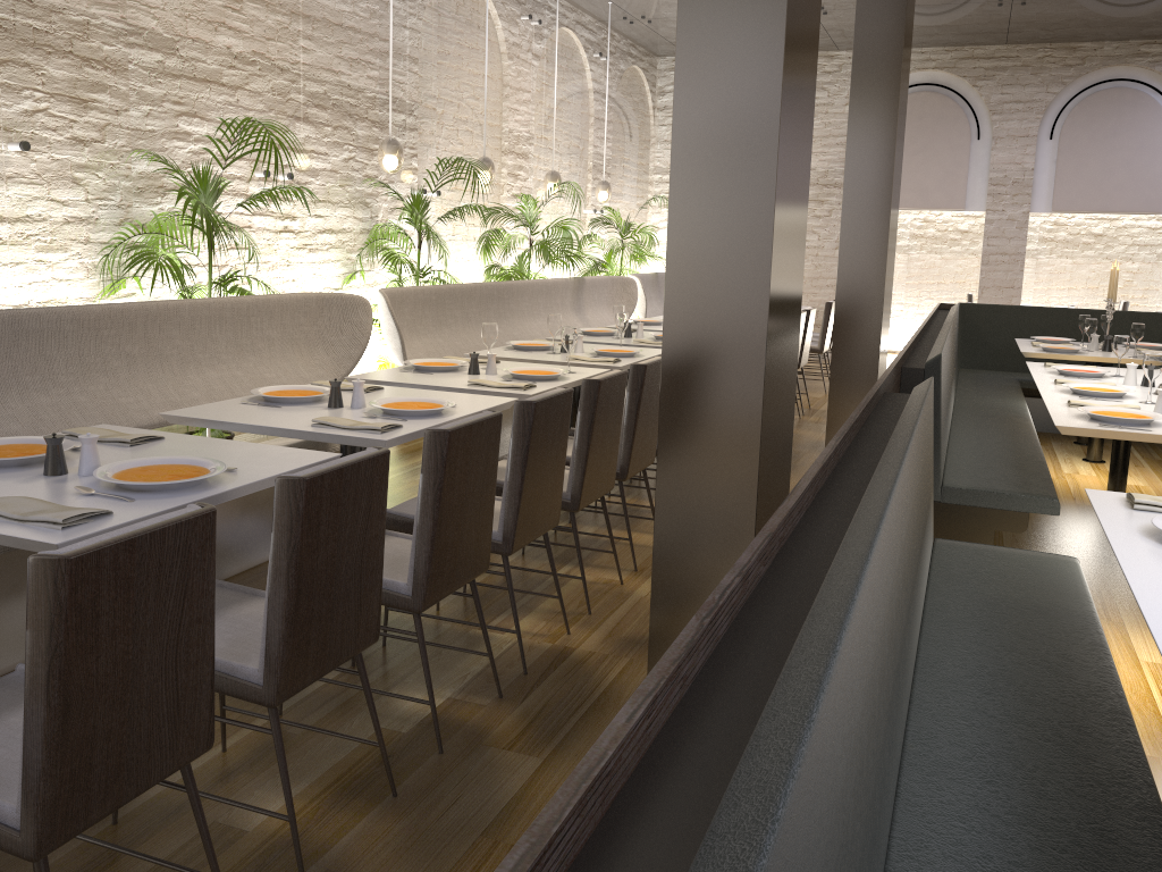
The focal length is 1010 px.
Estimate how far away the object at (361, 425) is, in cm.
342.2
